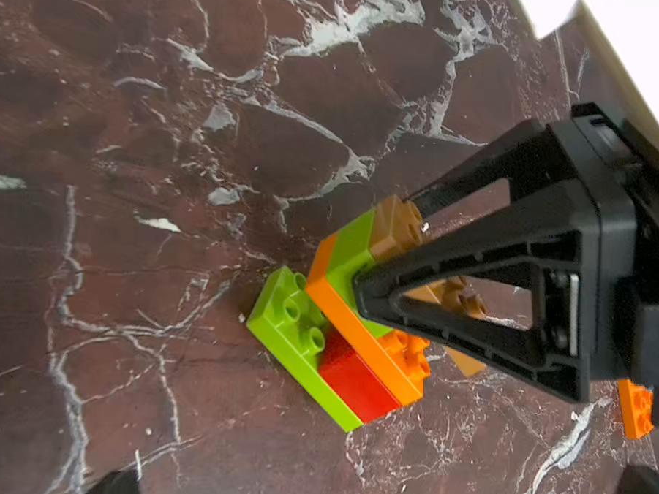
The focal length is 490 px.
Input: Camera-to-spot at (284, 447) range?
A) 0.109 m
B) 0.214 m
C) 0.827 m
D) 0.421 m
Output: B
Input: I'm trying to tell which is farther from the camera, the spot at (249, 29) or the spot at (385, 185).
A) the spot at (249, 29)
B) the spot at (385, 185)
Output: B
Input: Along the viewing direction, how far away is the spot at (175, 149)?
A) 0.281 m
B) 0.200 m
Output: B
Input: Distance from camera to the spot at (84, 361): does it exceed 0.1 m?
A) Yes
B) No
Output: A
